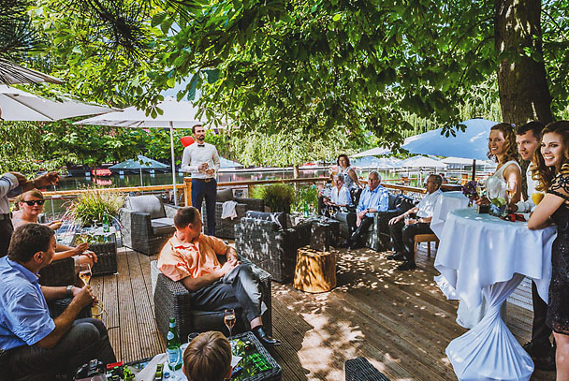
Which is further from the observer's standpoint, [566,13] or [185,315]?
[566,13]

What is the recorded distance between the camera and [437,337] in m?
2.97

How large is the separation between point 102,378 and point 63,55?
212 centimetres

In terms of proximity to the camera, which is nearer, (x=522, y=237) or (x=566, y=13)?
(x=522, y=237)

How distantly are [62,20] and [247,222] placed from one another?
291 cm

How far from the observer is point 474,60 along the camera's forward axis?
3.10m

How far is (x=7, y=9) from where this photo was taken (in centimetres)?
151

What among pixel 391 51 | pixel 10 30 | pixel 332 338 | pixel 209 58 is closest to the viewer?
pixel 10 30

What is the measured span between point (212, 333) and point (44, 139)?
16421mm

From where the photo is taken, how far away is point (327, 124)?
4.34 metres

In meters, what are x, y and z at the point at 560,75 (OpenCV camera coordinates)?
(3.18, -1.32, 4.20)

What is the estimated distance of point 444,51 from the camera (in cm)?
463

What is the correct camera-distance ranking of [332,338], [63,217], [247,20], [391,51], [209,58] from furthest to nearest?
[63,217]
[391,51]
[332,338]
[209,58]
[247,20]

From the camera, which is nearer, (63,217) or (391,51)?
(391,51)

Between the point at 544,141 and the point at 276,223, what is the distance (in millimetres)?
2976

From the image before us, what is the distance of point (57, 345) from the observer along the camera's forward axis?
1.97 metres

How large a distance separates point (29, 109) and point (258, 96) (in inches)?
155

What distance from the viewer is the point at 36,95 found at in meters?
5.03

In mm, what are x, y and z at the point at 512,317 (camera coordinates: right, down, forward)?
(2115, 1182, 3253)

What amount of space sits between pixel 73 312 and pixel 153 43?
5.13 feet

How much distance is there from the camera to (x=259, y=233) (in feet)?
15.1

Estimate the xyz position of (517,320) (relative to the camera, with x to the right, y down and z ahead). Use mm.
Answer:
(2131, 1188, 3195)

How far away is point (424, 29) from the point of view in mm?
3103
